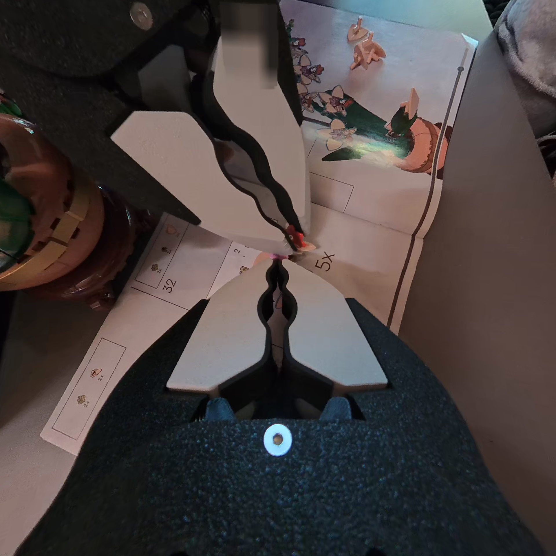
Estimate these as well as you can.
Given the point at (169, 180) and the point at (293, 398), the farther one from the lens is the point at (293, 398).
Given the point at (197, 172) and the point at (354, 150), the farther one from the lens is the point at (354, 150).
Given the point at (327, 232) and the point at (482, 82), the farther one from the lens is the point at (482, 82).
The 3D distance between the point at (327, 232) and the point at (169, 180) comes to 10 centimetres.
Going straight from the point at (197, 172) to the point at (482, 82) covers 25 centimetres.
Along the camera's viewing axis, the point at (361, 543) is 4 centimetres out.
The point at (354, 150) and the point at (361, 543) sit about 20 centimetres from each other.
